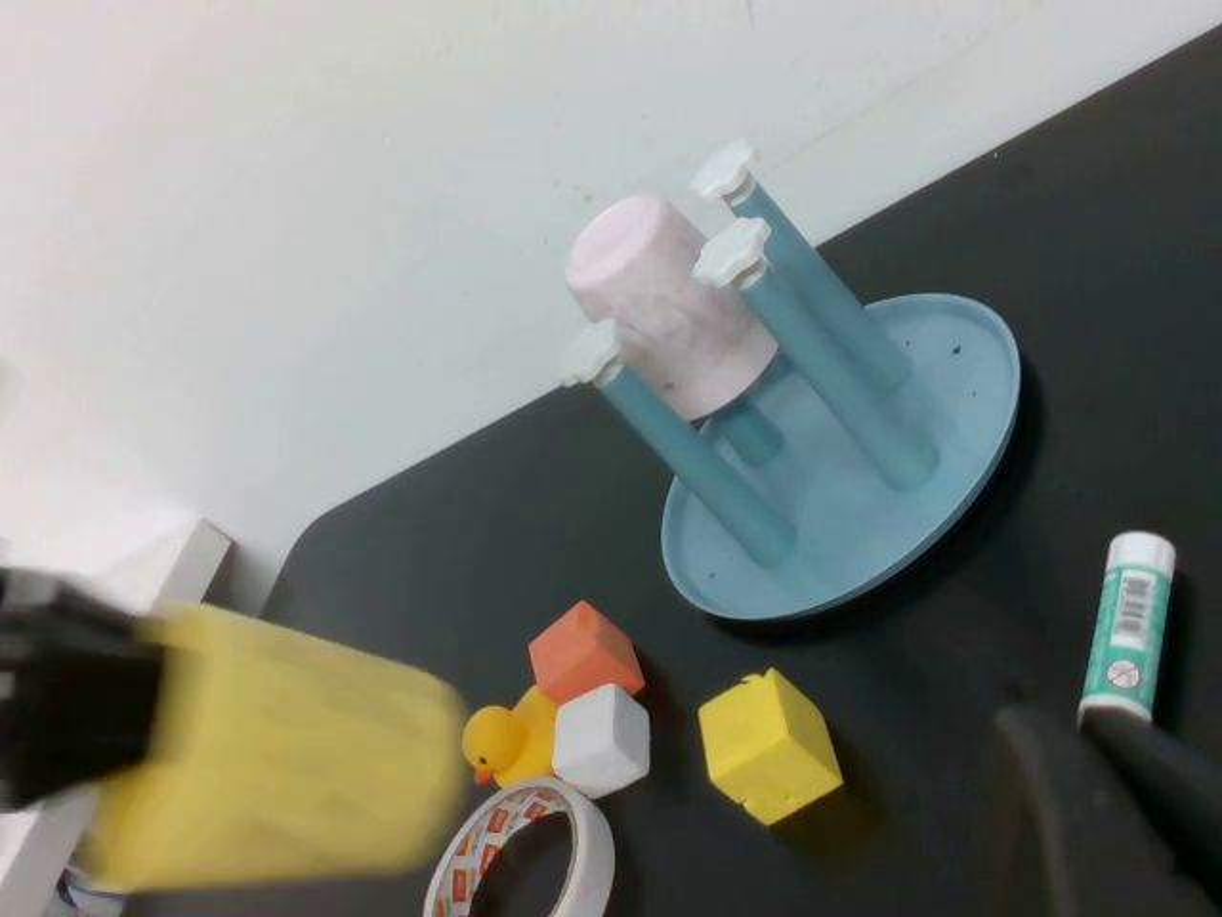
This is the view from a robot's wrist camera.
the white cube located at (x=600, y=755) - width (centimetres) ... 3.9
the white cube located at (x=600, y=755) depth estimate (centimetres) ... 48.0
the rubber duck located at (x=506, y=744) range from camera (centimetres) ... 52.3
